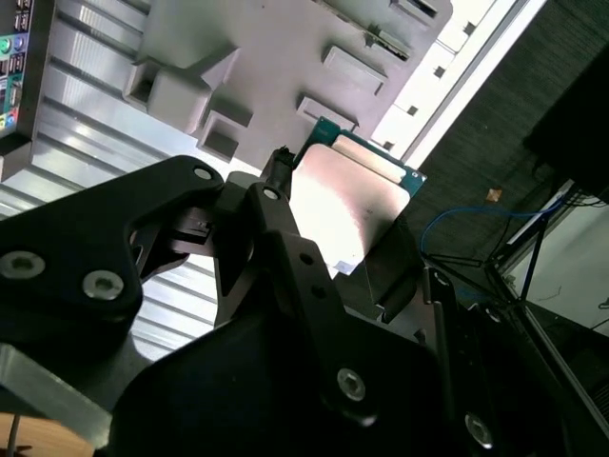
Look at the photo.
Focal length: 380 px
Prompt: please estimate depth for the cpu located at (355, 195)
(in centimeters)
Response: Maybe 14.4 centimeters.

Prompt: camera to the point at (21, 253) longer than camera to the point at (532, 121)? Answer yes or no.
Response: no

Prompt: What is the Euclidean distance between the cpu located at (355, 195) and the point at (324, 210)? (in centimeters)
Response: roughly 1.3 centimeters

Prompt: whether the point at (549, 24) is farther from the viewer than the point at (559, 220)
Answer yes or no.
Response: no

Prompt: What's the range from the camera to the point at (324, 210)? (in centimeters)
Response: About 14.5 centimeters.

